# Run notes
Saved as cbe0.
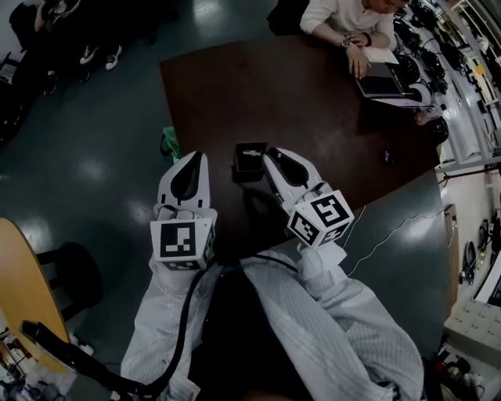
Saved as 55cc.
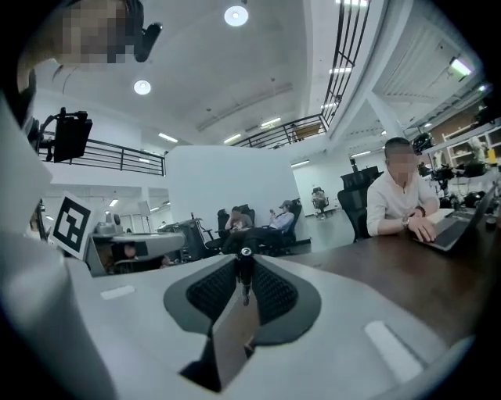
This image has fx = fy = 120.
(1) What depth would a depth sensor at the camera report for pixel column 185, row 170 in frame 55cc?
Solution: roughly 332 centimeters
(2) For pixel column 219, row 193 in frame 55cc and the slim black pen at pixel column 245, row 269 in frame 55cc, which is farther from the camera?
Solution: pixel column 219, row 193 in frame 55cc
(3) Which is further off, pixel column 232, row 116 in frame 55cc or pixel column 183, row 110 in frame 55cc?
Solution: pixel column 232, row 116 in frame 55cc
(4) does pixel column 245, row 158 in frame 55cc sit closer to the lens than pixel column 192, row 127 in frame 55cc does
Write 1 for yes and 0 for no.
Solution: 1
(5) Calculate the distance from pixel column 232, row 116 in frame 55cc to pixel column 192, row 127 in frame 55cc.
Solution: roughly 235 centimeters
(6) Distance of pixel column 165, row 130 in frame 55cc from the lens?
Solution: roughly 475 centimeters
